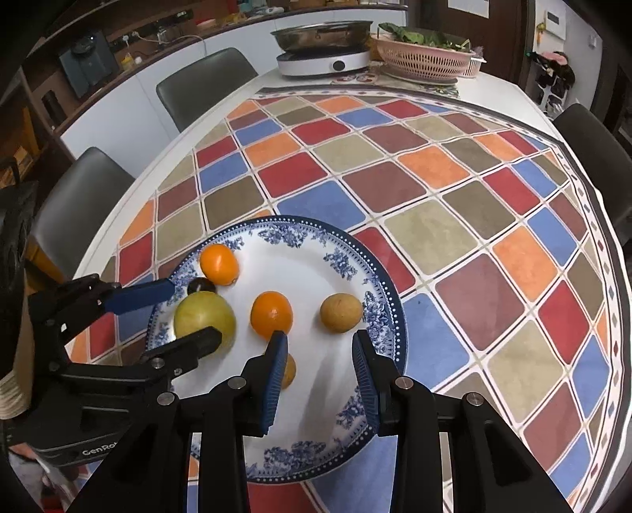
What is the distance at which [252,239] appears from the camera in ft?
0.709

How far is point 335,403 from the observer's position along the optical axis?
14.5 cm

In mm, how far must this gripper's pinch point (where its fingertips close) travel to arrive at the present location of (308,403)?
58

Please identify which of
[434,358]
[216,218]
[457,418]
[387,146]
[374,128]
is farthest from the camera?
[374,128]

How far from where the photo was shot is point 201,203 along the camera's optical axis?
27.3cm

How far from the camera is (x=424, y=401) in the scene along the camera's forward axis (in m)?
0.067

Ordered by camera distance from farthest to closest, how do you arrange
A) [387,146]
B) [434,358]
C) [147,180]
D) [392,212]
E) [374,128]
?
1. [147,180]
2. [374,128]
3. [387,146]
4. [392,212]
5. [434,358]

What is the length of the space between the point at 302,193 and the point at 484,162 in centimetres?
24.5

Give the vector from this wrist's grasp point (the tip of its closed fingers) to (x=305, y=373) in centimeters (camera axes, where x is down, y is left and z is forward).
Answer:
(3.5, 1.1, 3.2)

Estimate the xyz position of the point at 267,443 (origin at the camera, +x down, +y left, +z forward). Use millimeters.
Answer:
(118, 36, 135)

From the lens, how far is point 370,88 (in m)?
0.389

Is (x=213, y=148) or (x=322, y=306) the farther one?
(x=213, y=148)

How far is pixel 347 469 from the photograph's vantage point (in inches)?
4.92

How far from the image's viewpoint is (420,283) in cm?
18.3

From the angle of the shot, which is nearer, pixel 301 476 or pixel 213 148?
pixel 301 476

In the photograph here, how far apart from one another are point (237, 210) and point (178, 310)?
0.141 metres

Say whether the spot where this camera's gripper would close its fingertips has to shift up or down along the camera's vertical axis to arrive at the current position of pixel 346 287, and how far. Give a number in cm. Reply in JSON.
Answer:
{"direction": "up", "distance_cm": 2.5}

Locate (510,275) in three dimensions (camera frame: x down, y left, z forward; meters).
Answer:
(0.003, -0.173, 0.172)

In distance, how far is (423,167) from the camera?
24.7cm

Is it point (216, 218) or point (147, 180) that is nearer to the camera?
point (216, 218)

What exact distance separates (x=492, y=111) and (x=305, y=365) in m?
0.569

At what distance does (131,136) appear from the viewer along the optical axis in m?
0.627

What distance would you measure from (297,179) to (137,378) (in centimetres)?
24.6

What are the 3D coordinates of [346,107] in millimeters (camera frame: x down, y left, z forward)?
(-280, -45, 346)

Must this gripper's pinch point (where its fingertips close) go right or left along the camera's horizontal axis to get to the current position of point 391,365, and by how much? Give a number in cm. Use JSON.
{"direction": "right", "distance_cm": 2.8}

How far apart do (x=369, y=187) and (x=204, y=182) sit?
0.727 ft

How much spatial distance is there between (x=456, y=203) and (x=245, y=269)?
21.8cm
